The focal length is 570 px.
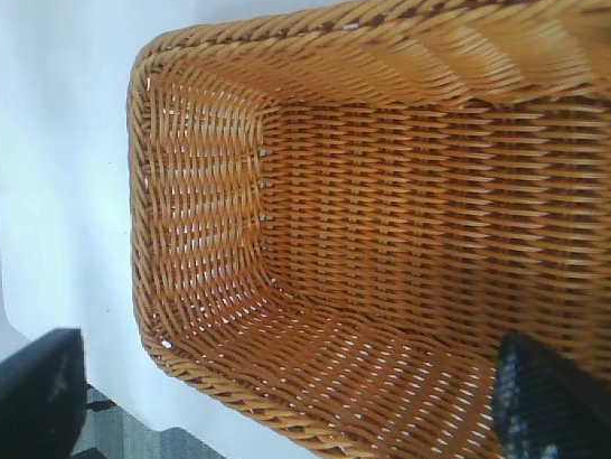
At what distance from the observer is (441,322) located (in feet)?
0.959

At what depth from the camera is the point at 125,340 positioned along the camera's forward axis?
514mm

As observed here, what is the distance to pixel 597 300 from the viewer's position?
24.4cm

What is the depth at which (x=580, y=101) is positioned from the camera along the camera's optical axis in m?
0.238

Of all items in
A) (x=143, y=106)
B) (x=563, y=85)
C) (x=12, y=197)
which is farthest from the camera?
(x=12, y=197)

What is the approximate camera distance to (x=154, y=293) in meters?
0.335

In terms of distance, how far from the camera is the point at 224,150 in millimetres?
352

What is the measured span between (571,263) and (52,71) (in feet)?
1.629

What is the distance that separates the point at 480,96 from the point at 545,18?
9.0cm

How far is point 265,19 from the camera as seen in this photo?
0.247 metres

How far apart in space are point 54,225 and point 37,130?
0.099 m

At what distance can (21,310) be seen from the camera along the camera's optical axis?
65.7cm

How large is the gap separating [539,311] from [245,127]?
20.0cm

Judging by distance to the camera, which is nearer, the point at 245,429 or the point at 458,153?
the point at 458,153

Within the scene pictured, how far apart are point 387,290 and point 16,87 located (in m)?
0.493

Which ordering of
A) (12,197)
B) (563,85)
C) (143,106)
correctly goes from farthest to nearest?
(12,197)
(143,106)
(563,85)

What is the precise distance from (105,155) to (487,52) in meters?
0.381

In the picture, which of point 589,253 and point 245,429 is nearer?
point 589,253

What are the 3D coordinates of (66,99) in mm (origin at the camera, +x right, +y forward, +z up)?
(-225, 538, 123)

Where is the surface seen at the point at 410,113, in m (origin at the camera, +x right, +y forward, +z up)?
(0.053, 0.293, 0.059)

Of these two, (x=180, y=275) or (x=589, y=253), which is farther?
(x=180, y=275)

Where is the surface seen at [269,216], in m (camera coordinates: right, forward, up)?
(-0.023, 0.369, 0.008)

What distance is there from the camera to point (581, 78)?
220 millimetres
